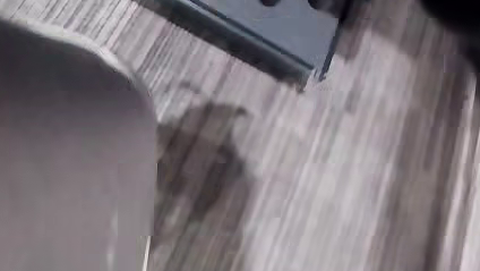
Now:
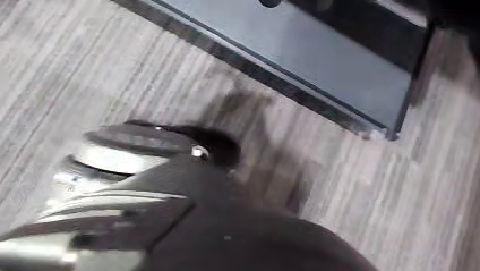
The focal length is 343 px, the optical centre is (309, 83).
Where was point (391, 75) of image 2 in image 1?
[319, 20]
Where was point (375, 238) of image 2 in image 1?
[309, 186]
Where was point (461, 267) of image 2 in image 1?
[392, 211]
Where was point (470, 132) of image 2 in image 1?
[399, 86]
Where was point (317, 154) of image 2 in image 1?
[251, 106]
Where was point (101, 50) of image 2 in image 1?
out of view
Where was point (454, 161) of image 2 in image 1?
[385, 113]
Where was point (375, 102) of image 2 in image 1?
[302, 42]
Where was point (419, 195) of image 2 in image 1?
[352, 145]
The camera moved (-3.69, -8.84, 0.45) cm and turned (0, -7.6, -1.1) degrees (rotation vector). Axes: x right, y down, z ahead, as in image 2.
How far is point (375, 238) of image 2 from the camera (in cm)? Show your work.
Same point in image 1: (309, 186)
Lens distortion: small
With the camera's turn undone = (309, 186) rotated by (0, 7.6, 1.1) degrees = (353, 187)
Disparity in y = 187 − 238 = -51 px
Pixels from centre = 187 − 83 = 104 px
Depth = (focal length × move down − pixels from centre × move ahead) / disparity = (343 × (-8.84) − 104 × 0.45) / (-51) = (-3032.12 − 46.8) / (-51) = -3078.92 / (-51) = 60.4 cm
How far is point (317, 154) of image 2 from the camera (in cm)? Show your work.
Same point in image 1: (251, 106)
Lens distortion: small
With the camera's turn undone = (251, 106) rotated by (0, 7.6, 1.1) degrees = (297, 105)
Disparity in y = 105 − 154 = -49 px
Pixels from centre = 105 − 83 = 22 px
Depth = (focal length × move down − pixels from centre × move ahead) / disparity = (343 × (-8.84) − 22 × 0.45) / (-49) = (-3032.12 − 9.9) / (-49) = -3042.02 / (-49) = 62.1 cm
